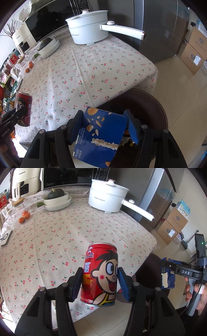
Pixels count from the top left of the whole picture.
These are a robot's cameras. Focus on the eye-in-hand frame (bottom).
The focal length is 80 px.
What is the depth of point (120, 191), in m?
0.326
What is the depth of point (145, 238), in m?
0.356
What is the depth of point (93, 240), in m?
0.268
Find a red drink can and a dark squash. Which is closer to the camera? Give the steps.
Red drink can: at (101, 271), depth: about 9.3 cm
Dark squash: at (56, 194), depth: about 29.6 cm
Compare the depths: 9.3 < 29.6
Closer: red drink can
